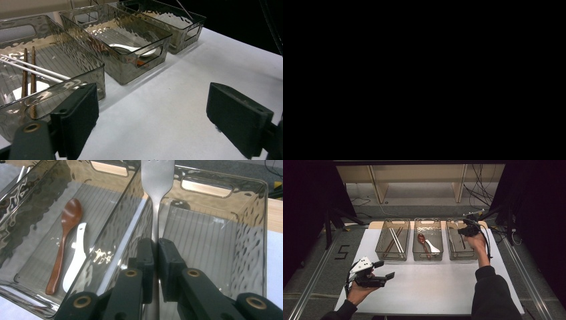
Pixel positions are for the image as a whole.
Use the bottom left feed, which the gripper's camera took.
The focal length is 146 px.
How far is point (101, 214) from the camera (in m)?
0.293
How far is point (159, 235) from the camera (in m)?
0.264
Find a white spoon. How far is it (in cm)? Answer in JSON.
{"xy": [76, 257], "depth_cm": 24.2}
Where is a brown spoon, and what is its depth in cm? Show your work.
Location: (65, 236)
Opposite edges: (45, 293), (77, 199)
Apparent size = √((77 − 45)² + (293 − 199)²) = 99 px
Actual size ≈ 17.5 cm
Depth = focal length × actual size ÷ apparent size = 146 × 17.5 ÷ 99 = 25.8 cm
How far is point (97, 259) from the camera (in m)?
0.198
